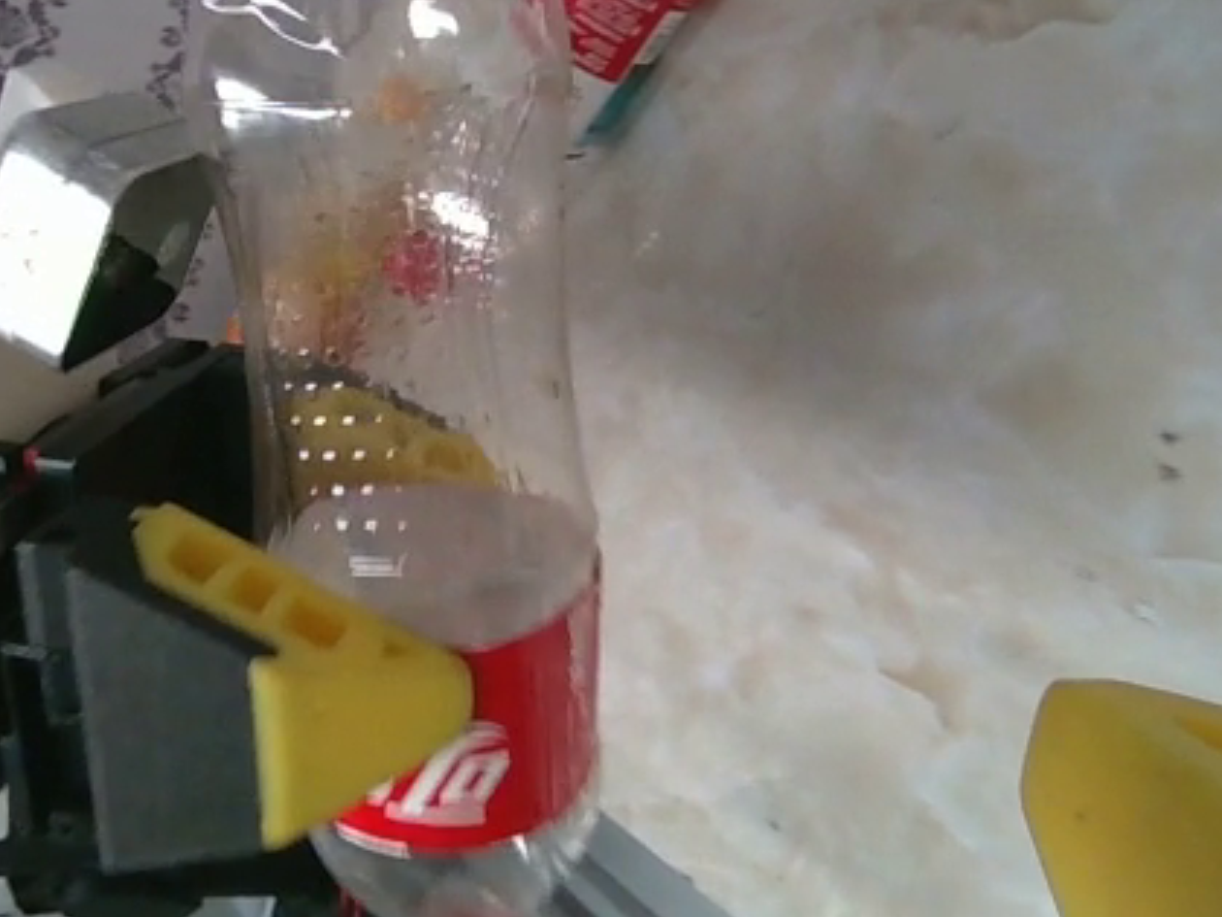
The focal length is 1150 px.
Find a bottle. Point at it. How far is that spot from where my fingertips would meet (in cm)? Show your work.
Where the fingertips would meet: at (468, 739), depth ≈ 9.3 cm
Bottle: at (379, 74), depth ≈ 17.9 cm
Ahead = object depth - fingertip depth = 17.9 - 9.3 = 8.6 cm
Right of the fingertips ≈ -1.3 cm
Down from the fingertips ≈ -7.2 cm
Total distance = sqrt(ahead^2 + right^2 + down^2) = sqrt(8.6^2 + (-1.3)^2 + (-7.2)^2) = 11.3 cm
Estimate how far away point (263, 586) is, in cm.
19.5
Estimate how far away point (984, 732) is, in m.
0.279
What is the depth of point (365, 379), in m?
0.197
